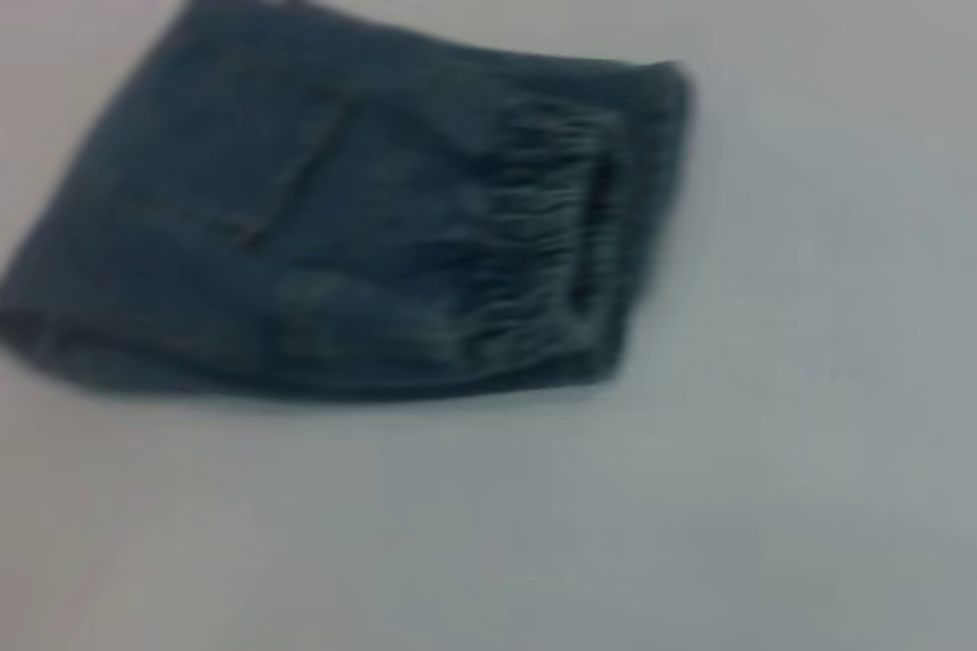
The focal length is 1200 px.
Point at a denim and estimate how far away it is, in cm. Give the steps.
Pixel: (323, 202)
Edges: (69, 174), (645, 271)
Size in pixels = √((645 − 69)² + (271 − 174)²) = 584 px
Real size ≈ 24.3 cm
Distance = focal length × real size / size in pixels = 1200 × 24.3 / 584 = 49.9 cm
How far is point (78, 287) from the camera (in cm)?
47.4
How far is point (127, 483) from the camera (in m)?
0.47
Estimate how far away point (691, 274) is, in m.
0.52
